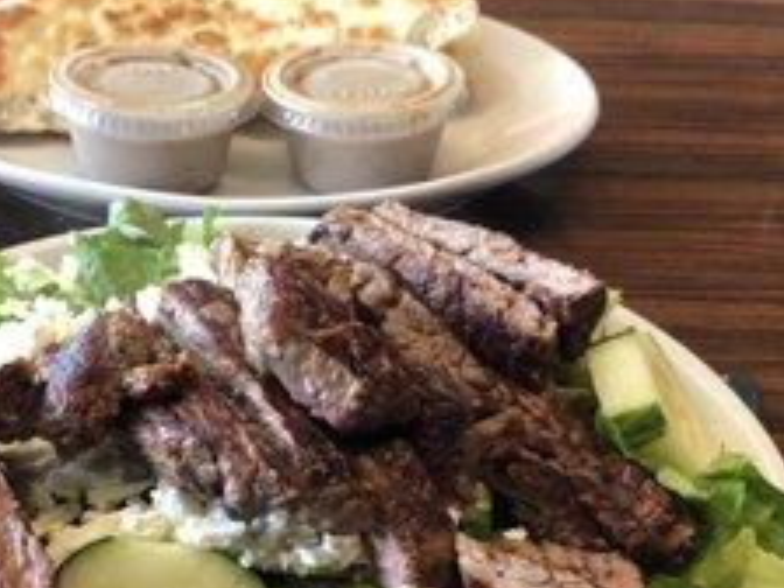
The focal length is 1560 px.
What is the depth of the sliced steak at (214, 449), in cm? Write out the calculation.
Edge pixels: (152, 403), (273, 511)
Actual size ≈ 3.3 cm
Apparent size = √((273 − 152)² + (511 − 403)²) = 162 px
Depth = focal length × actual size / apparent size = 1560 × 3.3 / 162 = 31.8 cm
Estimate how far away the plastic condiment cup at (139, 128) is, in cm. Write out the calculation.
Edge pixels: (48, 101), (254, 101)
Actual size ≈ 7.0 cm
Apparent size = 254 − 48 = 206 px
Depth = focal length × actual size / apparent size = 1560 × 7.0 / 206 = 53.0 cm
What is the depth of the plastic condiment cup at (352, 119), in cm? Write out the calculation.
Edge pixels: (262, 91), (467, 91)
Actual size ≈ 7.1 cm
Apparent size = 467 − 262 = 205 px
Depth = focal length × actual size / apparent size = 1560 × 7.1 / 205 = 54.0 cm
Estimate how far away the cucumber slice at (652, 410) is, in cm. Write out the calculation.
Edge pixels: (606, 334), (692, 476)
Actual size ≈ 3.8 cm
Apparent size = √((692 − 606)² + (476 − 334)²) = 166 px
Depth = focal length × actual size / apparent size = 1560 × 3.8 / 166 = 35.7 cm
